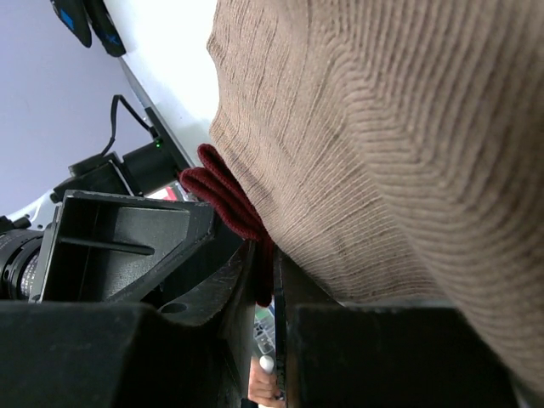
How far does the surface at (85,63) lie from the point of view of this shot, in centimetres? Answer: Looks like 61.6 centimetres.
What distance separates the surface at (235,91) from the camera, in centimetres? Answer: Roughly 11.8 centimetres.
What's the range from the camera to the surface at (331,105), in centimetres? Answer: 8.0 centimetres, roughly.
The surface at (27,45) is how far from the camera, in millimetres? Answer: It's roughly 566 millimetres from the lens.
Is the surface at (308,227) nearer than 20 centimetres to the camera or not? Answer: Yep.
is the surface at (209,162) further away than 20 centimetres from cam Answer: Nope.
